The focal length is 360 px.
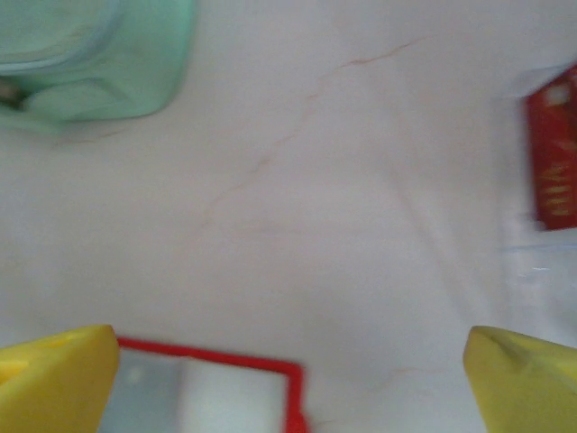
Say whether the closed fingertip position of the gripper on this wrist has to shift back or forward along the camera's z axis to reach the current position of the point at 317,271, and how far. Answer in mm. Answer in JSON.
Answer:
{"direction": "forward", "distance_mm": 143}

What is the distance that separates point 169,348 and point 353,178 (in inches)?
6.96

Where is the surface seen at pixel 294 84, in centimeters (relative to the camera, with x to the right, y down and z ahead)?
(0.6, -9.7, 26.1)

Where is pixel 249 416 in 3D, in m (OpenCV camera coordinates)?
(-0.025, 0.131, 0.230)

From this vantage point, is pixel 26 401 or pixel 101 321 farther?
pixel 101 321

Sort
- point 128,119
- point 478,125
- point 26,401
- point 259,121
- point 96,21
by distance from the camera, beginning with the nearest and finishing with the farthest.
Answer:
point 26,401 → point 96,21 → point 478,125 → point 259,121 → point 128,119

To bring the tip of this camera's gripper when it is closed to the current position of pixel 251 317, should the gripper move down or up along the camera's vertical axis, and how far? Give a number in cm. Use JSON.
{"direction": "down", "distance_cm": 3.5}

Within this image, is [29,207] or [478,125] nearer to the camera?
[478,125]

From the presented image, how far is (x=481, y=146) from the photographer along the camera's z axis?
22.6 cm

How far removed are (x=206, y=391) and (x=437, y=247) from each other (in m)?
0.181

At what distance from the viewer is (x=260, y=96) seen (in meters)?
0.265

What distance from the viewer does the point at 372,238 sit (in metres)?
0.232

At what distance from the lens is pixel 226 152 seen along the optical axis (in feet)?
0.868

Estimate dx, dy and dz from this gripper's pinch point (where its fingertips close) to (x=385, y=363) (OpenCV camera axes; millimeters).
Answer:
(60, 58, 126)

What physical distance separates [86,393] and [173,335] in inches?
7.10

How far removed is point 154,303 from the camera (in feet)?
0.853

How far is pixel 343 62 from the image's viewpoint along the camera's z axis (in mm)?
255

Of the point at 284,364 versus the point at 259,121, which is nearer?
the point at 284,364

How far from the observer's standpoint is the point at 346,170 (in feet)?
0.797

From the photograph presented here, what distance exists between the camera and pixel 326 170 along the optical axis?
9.68 inches

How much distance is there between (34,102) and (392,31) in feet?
0.828

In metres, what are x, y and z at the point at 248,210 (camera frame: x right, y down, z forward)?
(-0.027, -0.004, 0.254)

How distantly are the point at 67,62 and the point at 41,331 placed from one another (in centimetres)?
20.5

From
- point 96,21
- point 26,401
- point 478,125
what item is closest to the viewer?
point 26,401

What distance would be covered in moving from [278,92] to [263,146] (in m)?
0.042

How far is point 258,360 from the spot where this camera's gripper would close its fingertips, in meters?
0.157

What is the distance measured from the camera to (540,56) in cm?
22.6
